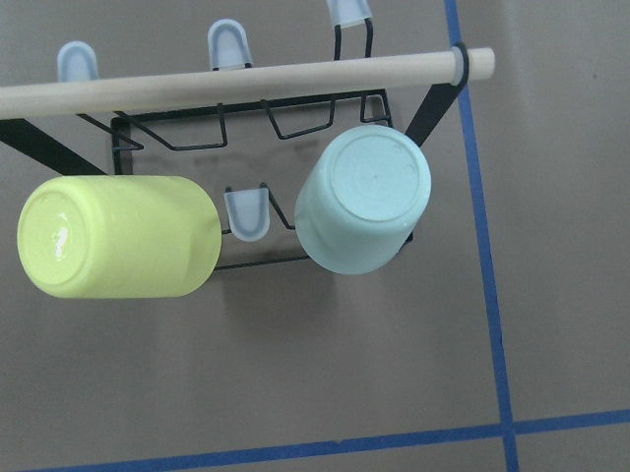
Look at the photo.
Between the surface at column 409, row 147 and the surface at column 239, row 446, the lens is nearest to the surface at column 409, row 147.
The nearer to the camera, of the surface at column 437, row 48 and the surface at column 332, row 176, is the surface at column 332, row 176.
The surface at column 617, row 315 sits 38.1cm from the camera.
Looking through the camera, the surface at column 561, row 29 is about 41.2cm away.
